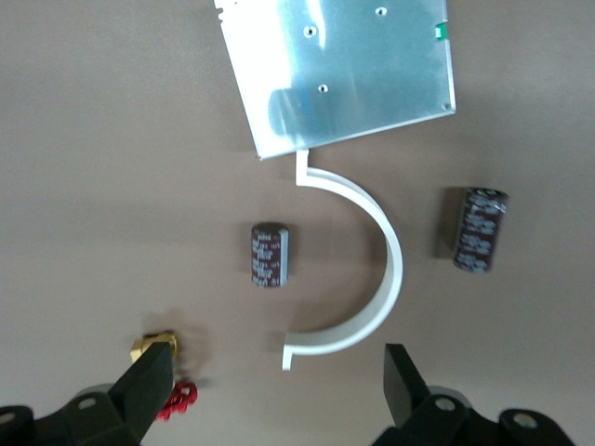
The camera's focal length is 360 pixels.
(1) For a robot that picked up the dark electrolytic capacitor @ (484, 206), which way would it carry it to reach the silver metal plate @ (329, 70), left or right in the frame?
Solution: Left
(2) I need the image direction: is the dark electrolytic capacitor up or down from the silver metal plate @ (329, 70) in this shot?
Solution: Down
